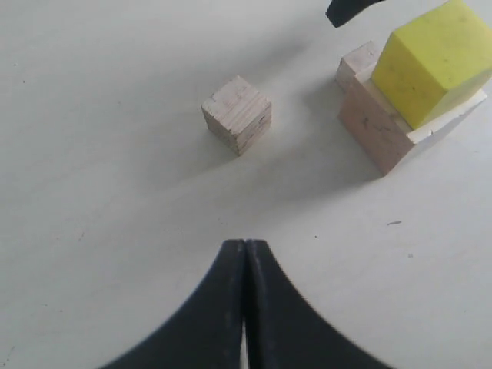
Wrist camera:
Someone wants to drag the large pale wood cube at (388, 140) to the smallest tan cube at (236, 111). Do they drag it right or left in the picture? Return JSON.

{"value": "left"}

To get to the small tan cube at (364, 57), what vertical direction in the photo does the large pale wood cube at (388, 140) need to move in? Return JSON.

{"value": "up"}

Looking at this image, is the smallest tan cube at (236, 111) placed to the right or the left of the yellow cube at (434, 63)? Return JSON.

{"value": "left"}

To place the large pale wood cube at (388, 140) at the yellow cube at (434, 63), would a person move it down or up in the picture? Return JSON.

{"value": "up"}

From the smallest tan cube at (236, 111), in which camera directions and by how much does the small tan cube at (364, 57) lie? Left/right, up/down, forward/back please. (in millimeters) Count right and up and forward as positive. Return JSON.

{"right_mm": 132, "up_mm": 60, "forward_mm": 30}

